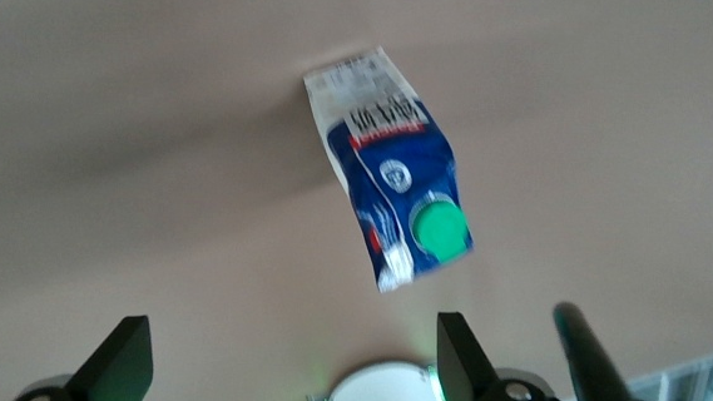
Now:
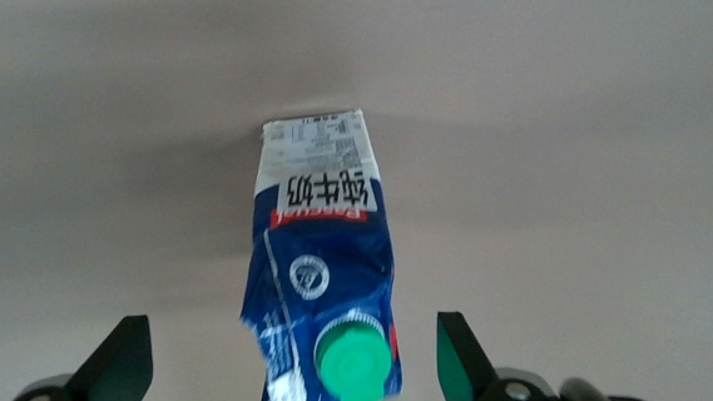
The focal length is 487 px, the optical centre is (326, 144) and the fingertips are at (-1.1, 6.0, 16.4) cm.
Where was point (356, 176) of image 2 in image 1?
[401, 98]
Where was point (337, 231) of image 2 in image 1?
[405, 141]
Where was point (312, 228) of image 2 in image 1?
[386, 143]
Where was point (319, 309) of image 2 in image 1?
[409, 195]
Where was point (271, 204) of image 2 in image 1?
[345, 134]
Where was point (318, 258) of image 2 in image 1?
[398, 161]
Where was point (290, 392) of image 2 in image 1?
[400, 258]
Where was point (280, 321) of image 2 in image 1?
[385, 208]
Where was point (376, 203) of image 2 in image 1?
[425, 115]
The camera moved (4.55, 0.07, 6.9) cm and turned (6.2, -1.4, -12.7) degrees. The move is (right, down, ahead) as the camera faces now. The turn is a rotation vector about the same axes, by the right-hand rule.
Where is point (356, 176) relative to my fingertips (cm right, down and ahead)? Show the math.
Same point in image 1: (401, 98)
Lens distortion: small
With the camera's turn undone = (401, 98) rotated by (-6.2, 1.4, 12.7) degrees = (415, 169)
Parallax in x = 415 − 356 = 59 px
Pixels from centre = 415 − 326 = 89 px
Depth = (focal length × move right − pixels from centre × move ahead) ÷ parallax = (487 × 4.55 − 89 × 6.9) ÷ 59 = (2215.85 − 614.1) ÷ 59 = 1601.75 ÷ 59 = 27.1 cm
Right of the camera = (x − centre x) × depth ÷ focal length = (356 − 326) × 27.1 ÷ 487 = 1.7 cm
Down from the camera = (y − centre y) × depth ÷ focal length = (176 − 144) × 27.1 ÷ 487 = 1.8 cm
Offset = (right, down, depth) − fingertips = (1.7, 1.8, 27.1) − (-1.1, 6.0, 16.4) = (2.8, -4.2, 10.7) cm
Between the fingers? no
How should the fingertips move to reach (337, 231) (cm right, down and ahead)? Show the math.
Same point in image 1: (405, 141)
Lens distortion: small
With the camera's turn undone = (405, 141) rotated by (-6.2, 1.4, 12.7) degrees = (411, 213)
Parallax in x = 411 − 337 = 74 px
Pixels from centre = 411 − 326 = 85 px
Depth = (focal length × move right − pixels from centre × move ahead) ÷ parallax = (487 × 4.55 − 85 × 6.9) ÷ 74 = (2215.85 − 586.5) ÷ 74 = 1629.35 ÷ 74 = 22.0 cm
Right of the camera = (x − centre x) × depth ÷ focal length = (337 − 326) × 22.0 ÷ 487 = 0.5 cm
Down from the camera = (y − centre y) × depth ÷ focal length = (231 − 144) × 22.0 ÷ 487 = 3.9 cm
Offset = (right, down, depth) − fingertips = (0.5, 3.9, 22.0) − (-1.1, 6.0, 16.4) = (1.6, -2.1, 5.6) cm
Between the fingers? no
